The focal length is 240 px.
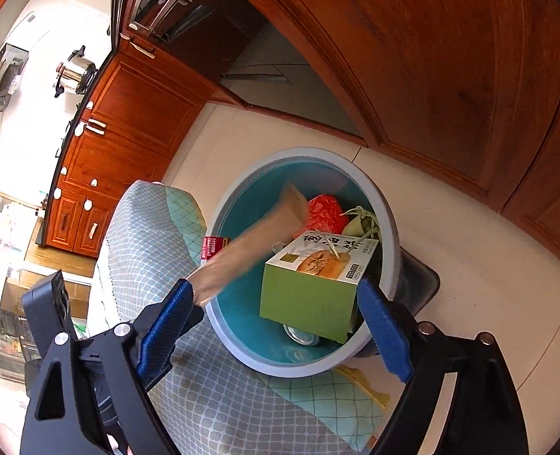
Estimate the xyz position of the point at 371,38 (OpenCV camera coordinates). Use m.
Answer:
(0.107, -0.215, 0.194)

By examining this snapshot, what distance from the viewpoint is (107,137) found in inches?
38.12

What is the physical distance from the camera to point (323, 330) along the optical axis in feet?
0.667

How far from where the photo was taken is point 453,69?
154 mm

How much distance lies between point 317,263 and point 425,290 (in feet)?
0.980

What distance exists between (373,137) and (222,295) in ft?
1.428

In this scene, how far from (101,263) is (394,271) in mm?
621

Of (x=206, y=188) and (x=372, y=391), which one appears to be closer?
(x=372, y=391)

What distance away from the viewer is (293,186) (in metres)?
0.296

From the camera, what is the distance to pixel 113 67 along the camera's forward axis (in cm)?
78.0

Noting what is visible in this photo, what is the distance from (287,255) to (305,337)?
10.2 centimetres

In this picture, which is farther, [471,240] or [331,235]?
[471,240]

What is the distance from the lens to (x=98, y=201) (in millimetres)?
1102

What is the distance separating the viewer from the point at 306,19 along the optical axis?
215mm

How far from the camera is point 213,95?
38.80 inches

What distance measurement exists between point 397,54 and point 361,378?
40.8 centimetres

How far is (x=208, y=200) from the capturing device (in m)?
1.065

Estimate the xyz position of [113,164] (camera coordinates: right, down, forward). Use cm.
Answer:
(-94.1, -34.6, 106.6)

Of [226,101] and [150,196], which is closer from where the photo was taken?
[150,196]

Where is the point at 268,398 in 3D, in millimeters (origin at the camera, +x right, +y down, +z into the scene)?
(-12, 200, 225)

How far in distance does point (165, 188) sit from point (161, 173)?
2.823 ft

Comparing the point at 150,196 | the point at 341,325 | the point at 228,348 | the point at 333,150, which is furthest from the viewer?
the point at 333,150

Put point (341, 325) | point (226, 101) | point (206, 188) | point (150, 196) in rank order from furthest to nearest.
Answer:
1. point (206, 188)
2. point (226, 101)
3. point (150, 196)
4. point (341, 325)
